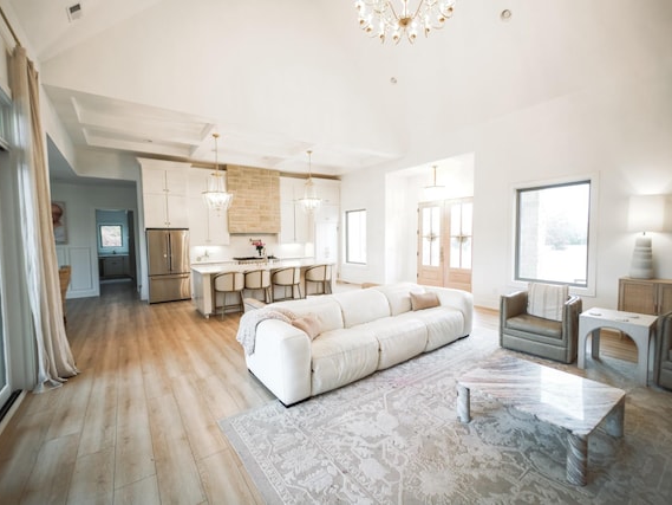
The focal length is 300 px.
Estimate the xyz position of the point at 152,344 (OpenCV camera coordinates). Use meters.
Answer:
(-2.52, 1.27, 4.25)

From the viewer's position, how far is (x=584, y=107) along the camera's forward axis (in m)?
4.45

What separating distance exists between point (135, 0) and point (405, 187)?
6516mm

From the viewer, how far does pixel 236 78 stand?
16.0 ft

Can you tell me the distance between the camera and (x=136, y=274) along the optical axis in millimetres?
9024

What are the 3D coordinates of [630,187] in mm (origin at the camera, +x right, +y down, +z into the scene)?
(4071, -897, 4140)

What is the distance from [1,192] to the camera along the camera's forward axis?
2.84 m

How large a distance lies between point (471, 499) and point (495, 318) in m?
3.99

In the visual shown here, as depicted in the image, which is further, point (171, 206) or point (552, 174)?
point (171, 206)

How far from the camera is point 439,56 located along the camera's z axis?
4.99 meters

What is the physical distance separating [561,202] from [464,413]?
14.2 feet

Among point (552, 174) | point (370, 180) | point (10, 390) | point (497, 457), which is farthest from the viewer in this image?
point (370, 180)

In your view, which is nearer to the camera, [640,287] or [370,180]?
[640,287]

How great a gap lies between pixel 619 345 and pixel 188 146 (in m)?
8.08

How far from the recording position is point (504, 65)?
15.3 ft

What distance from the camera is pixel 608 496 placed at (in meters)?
1.67

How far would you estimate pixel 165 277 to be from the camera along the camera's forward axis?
22.5 ft

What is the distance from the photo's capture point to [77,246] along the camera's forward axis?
7782 millimetres

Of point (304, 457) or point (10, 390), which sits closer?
point (304, 457)

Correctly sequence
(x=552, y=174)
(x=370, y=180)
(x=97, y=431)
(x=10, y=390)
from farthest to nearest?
(x=370, y=180), (x=552, y=174), (x=10, y=390), (x=97, y=431)

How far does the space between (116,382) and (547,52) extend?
6757 mm

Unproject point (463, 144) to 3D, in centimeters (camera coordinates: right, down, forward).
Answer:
(257, -216, 607)

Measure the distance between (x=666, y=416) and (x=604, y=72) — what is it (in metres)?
4.33
